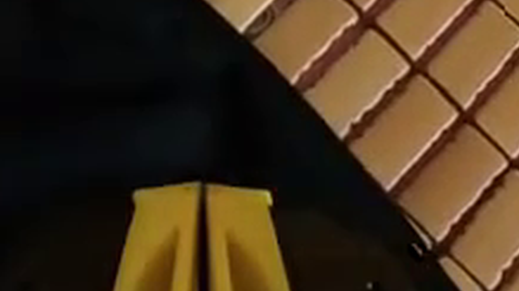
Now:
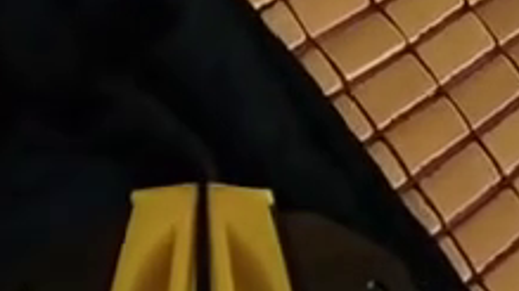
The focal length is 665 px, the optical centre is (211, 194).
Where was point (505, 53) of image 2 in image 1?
out of view
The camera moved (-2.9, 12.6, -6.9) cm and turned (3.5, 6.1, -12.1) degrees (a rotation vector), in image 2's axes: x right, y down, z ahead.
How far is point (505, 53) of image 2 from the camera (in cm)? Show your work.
Same point in image 1: out of view, so can't triangulate
Estimated depth ~ 27.8 cm
